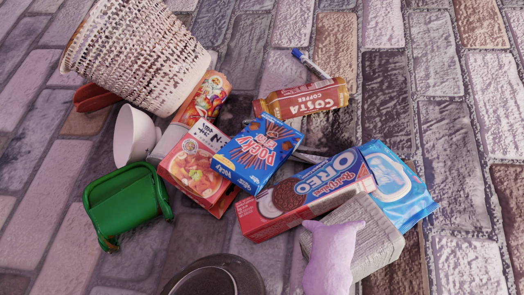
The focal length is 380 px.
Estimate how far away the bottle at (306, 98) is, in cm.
70.0
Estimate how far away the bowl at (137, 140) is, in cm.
68.3
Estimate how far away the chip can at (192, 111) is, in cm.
69.4
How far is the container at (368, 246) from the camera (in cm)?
52.2
